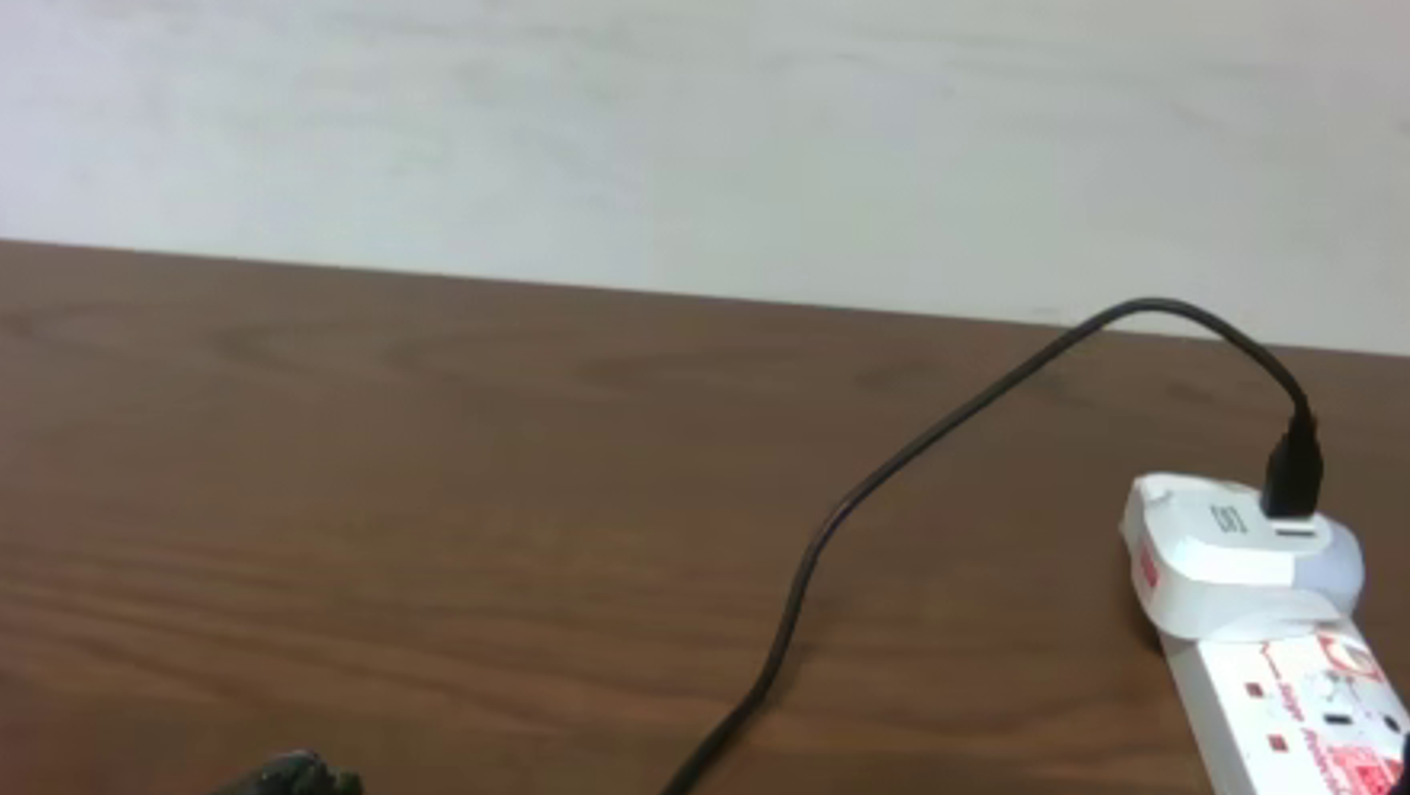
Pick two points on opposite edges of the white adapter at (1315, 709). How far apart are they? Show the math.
True size ≈ 6.3 cm
Opposite edges: (1200, 752), (1386, 683)
Size in the image = √((1386 − 1200)² + (752 − 683)²) = 198 px
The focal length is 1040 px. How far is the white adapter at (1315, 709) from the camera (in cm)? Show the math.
Distance from the camera = focal length × true size ÷ size in the image = 1040 × 6.3 ÷ 198 = 33.1 cm
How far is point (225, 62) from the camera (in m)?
0.557
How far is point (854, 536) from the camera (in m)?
0.418
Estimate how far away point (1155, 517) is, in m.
0.350
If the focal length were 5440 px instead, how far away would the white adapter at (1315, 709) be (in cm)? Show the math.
Distance from the camera = focal length × true size ÷ size in the image = 5440 × 6.3 ÷ 198 = 173.1 cm
